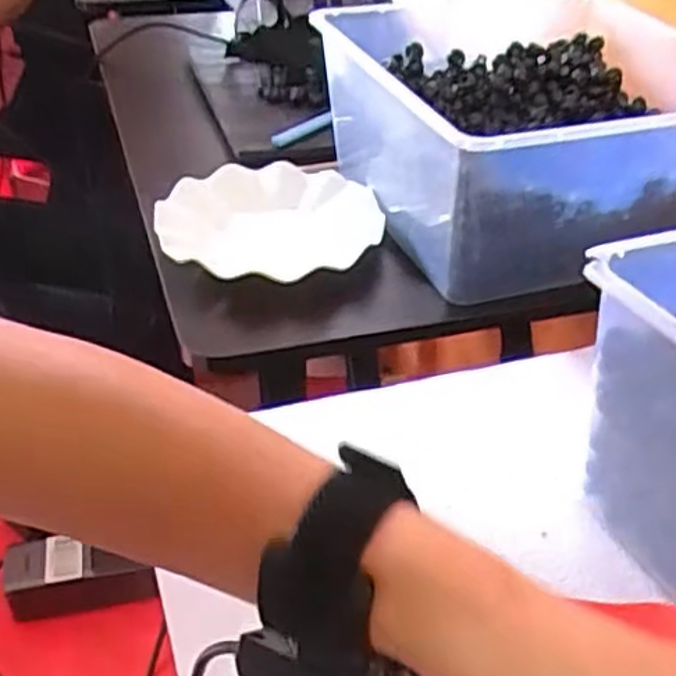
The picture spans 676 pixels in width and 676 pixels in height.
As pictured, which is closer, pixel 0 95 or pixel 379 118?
pixel 379 118

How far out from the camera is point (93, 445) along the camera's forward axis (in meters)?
0.263

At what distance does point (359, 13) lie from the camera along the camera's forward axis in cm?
74.3

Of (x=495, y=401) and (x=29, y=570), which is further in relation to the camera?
(x=29, y=570)

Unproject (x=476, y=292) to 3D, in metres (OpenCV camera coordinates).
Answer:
(0.107, -0.034, 0.650)

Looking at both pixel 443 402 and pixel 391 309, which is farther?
pixel 391 309

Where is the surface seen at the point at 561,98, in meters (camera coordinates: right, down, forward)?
(0.209, -0.224, 0.798)

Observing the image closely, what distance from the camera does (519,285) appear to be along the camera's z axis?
2.161ft

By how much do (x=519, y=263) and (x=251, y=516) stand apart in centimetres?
43.2

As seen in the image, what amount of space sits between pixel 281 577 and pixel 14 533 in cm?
57.2

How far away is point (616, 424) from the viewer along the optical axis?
419 mm

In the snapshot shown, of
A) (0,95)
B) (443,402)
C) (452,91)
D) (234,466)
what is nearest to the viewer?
(234,466)

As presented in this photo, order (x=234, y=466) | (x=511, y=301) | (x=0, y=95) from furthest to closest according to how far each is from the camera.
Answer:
(x=0, y=95), (x=511, y=301), (x=234, y=466)

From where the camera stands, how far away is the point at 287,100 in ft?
2.949

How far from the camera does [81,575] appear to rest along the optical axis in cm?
69.9

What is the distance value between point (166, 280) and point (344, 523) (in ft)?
1.435

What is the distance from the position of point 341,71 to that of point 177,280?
0.761ft

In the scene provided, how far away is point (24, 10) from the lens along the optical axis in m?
1.318

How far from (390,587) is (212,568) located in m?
0.075

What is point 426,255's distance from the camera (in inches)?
27.28

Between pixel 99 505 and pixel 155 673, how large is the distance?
0.469 m

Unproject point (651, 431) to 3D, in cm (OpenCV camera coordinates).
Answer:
(15.1, 4.5, 39.9)

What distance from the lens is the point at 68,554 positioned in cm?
69.4
